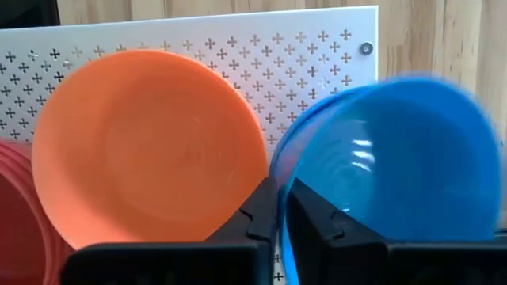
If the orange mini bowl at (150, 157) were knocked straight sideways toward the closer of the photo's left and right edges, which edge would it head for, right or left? left
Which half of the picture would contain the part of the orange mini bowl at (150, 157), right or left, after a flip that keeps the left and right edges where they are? left
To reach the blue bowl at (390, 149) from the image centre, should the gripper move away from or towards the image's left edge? away from
